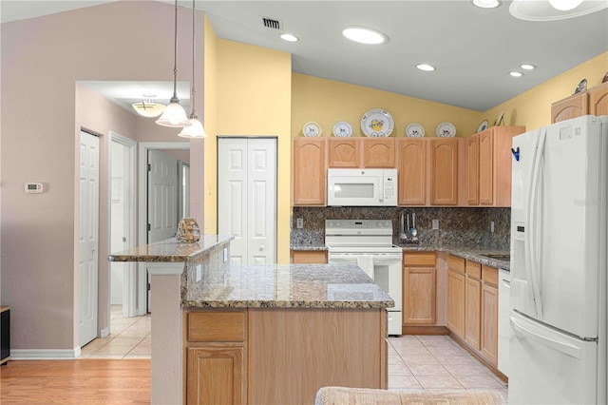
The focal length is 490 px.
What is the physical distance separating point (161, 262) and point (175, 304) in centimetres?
22

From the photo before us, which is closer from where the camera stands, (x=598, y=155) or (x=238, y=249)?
(x=598, y=155)

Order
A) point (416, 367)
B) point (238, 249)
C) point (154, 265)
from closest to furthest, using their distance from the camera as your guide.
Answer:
point (154, 265) < point (416, 367) < point (238, 249)

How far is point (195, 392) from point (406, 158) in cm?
361

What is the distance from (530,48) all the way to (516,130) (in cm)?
111

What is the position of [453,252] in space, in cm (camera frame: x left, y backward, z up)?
(-145, -475, -48)

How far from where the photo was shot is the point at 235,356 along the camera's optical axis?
8.02 feet

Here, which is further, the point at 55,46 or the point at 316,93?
the point at 316,93

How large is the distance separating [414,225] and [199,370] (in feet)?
12.1

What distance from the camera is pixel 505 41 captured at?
3.42 m

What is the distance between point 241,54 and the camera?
485cm

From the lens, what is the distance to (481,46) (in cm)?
362

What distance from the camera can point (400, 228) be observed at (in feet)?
18.6

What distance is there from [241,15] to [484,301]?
10.1 ft

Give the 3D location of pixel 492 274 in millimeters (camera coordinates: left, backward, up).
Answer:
(-1474, -3820, -561)

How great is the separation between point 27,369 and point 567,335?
402 cm

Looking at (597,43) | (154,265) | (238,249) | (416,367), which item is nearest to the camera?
(154,265)

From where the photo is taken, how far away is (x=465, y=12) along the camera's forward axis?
3.08 meters

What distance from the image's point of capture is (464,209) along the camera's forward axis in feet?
18.5

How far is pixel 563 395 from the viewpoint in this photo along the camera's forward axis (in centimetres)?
258

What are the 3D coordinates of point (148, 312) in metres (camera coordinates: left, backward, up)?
(1.95, -6.14, -1.38)

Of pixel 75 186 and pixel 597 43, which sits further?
pixel 75 186

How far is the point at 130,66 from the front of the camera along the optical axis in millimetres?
4363
